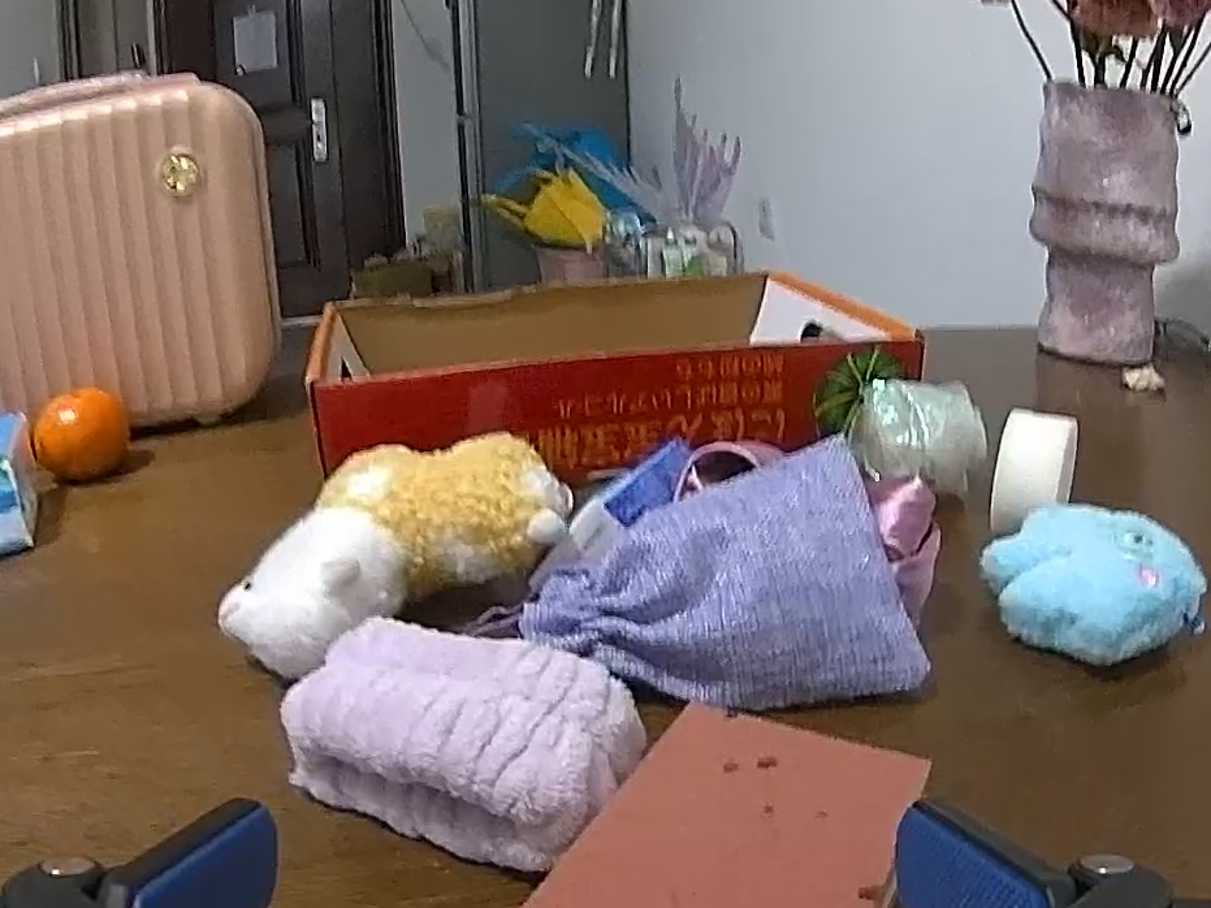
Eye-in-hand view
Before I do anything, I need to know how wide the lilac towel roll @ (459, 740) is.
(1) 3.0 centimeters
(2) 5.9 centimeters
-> (2) 5.9 centimeters
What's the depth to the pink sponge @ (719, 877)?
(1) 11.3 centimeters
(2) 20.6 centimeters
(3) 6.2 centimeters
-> (2) 20.6 centimeters
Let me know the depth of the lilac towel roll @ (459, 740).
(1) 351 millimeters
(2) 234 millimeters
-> (2) 234 millimeters
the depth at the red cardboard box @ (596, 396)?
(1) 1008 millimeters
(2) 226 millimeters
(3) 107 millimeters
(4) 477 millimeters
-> (4) 477 millimeters
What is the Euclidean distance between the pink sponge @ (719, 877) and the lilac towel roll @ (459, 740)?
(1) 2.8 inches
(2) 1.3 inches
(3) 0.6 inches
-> (1) 2.8 inches
